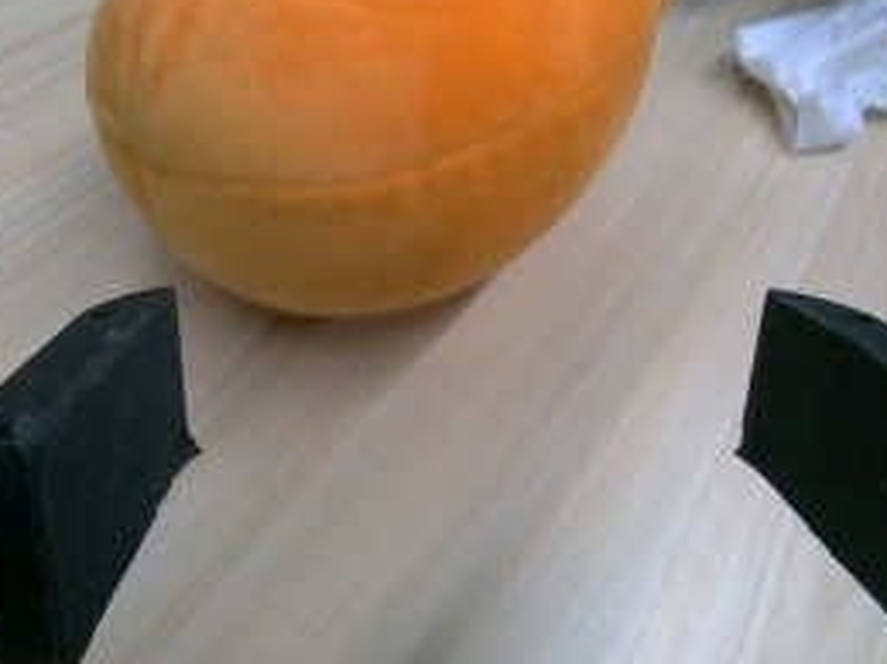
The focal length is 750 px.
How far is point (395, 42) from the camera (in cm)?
13.6
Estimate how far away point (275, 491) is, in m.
0.180
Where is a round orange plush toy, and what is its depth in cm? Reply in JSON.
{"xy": [371, 35], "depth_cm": 13.5}
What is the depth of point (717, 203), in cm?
26.0
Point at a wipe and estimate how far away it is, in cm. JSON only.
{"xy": [857, 56], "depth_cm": 28.5}
